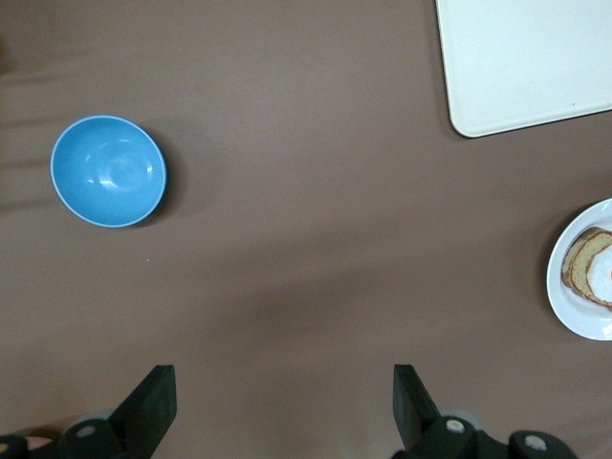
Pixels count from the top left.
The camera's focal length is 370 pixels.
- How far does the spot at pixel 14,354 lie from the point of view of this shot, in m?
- About 0.531 meters.
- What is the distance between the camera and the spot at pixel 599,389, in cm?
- About 61.5 centimeters.
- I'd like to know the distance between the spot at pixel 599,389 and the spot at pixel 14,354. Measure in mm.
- About 918 millimeters.
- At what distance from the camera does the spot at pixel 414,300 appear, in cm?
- About 56.1 centimeters.
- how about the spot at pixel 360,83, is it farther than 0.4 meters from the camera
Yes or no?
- Yes.
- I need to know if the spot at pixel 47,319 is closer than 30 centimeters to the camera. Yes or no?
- No.
